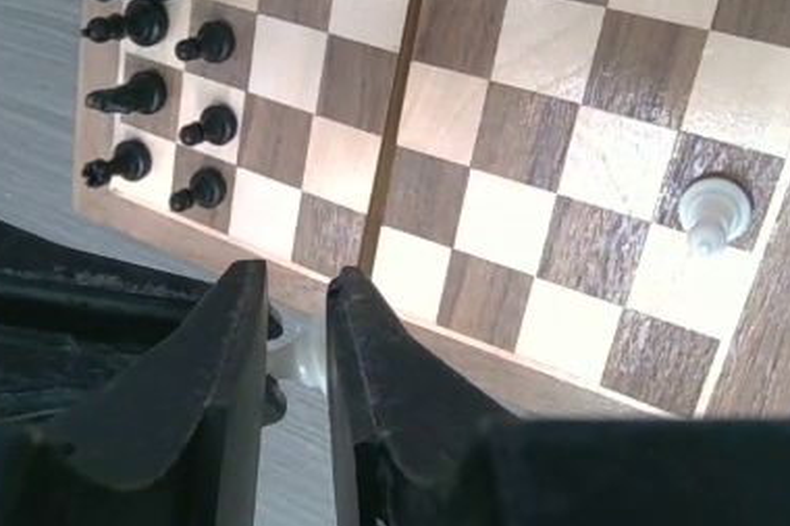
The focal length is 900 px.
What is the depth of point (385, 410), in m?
0.08
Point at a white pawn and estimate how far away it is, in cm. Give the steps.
Pixel: (714, 211)
Edges: (687, 234), (741, 188)
Apparent size = sqrt((741 - 687)^2 + (234 - 188)^2) = 71 px
Physical size ≈ 2.0 cm
Distance from the camera = focal length * physical size / apparent size = 900 * 2.0 / 71 = 25.4 cm
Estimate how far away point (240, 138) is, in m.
0.35
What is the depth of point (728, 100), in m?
0.26
